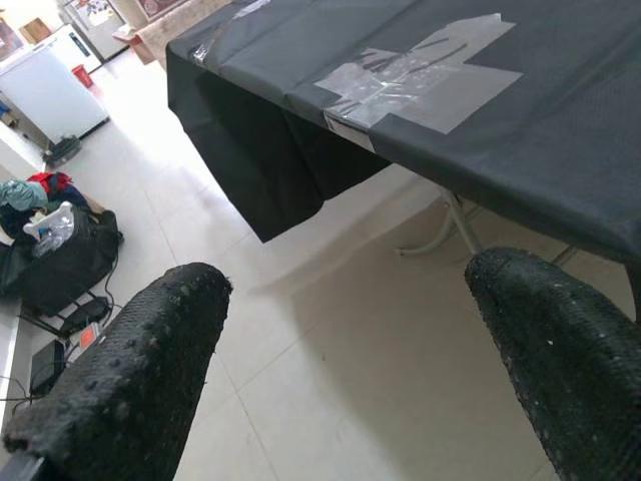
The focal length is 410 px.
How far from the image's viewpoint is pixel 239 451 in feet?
2.89

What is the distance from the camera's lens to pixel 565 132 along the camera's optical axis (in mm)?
167

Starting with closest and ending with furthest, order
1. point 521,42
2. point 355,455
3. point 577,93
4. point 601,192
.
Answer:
point 601,192, point 577,93, point 521,42, point 355,455

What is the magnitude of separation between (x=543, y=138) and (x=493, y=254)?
0.10 metres

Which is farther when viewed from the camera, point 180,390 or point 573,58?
point 573,58

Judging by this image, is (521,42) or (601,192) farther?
(521,42)

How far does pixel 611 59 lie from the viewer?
18.5cm

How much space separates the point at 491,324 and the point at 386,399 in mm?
800

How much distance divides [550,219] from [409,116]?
105 millimetres

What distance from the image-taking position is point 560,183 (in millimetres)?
152

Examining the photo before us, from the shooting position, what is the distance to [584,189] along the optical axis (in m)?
0.14

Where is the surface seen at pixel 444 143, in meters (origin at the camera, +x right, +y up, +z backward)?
(0.059, 0.048, -0.197)

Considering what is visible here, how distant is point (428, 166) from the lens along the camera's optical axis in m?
0.20

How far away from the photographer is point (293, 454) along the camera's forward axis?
2.733 ft

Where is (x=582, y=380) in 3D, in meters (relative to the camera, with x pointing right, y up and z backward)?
(0.042, -0.022, -0.065)

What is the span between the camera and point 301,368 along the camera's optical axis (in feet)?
3.13

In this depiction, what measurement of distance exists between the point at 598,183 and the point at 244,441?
0.92 meters

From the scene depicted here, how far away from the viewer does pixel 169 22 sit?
109.8 cm

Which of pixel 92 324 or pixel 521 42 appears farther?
pixel 92 324

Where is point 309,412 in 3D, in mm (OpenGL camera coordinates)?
(-30, -368, -877)

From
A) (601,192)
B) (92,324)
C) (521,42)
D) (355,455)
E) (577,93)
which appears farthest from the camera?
(92,324)

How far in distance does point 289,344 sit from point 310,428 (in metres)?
0.22

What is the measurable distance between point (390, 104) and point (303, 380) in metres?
0.80
